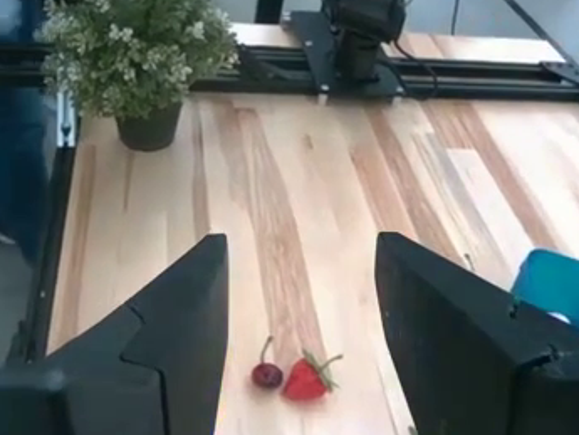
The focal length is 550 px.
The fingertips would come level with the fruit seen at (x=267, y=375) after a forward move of 24.7 centimeters.
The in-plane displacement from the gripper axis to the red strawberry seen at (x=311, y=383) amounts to 3.6 centimeters to the right and 26.0 centimeters down.
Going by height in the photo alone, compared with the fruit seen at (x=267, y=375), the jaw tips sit higher.
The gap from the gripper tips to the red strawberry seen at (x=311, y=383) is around 35.9 centimeters.
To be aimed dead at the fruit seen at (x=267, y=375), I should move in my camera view down.
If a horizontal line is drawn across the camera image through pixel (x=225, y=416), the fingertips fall above it.
